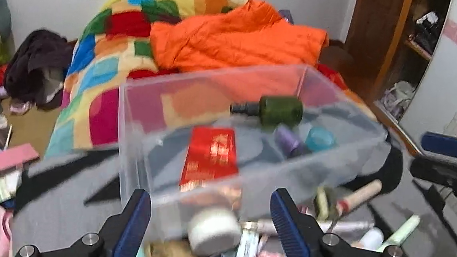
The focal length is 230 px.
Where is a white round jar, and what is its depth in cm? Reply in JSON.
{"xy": [216, 230], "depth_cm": 15.5}
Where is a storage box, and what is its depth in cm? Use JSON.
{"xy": [249, 130], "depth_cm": 30.8}
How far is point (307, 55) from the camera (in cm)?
54.3
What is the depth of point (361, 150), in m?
0.20
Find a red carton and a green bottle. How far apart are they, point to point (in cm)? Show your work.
Red carton: pixel (210, 160), depth: about 24.7 cm
Green bottle: pixel (274, 111), depth: about 29.4 cm
Gap in the image plane: about 10.0 cm
Depth gap = 29.4 - 24.7 = 4.7 cm
Distance = sqrt(gap in the image plane^2 + depth gap^2) = sqrt(10.0^2 + 4.7^2) = 11.0 cm
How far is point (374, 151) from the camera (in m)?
0.28
